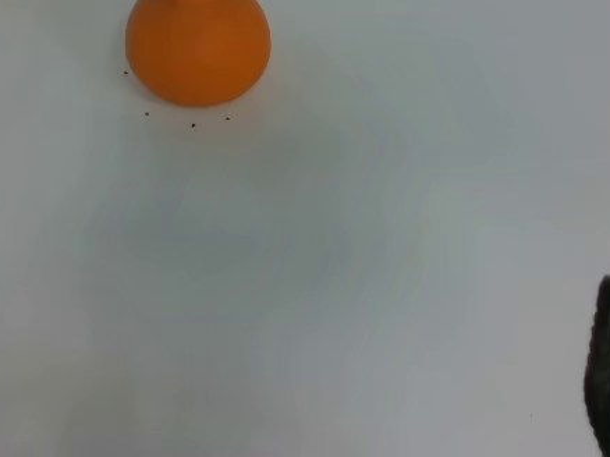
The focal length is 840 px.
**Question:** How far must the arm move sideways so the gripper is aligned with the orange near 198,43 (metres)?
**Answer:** About 0.029 metres to the left.

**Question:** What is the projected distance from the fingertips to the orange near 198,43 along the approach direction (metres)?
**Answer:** About 0.314 metres, forward only.

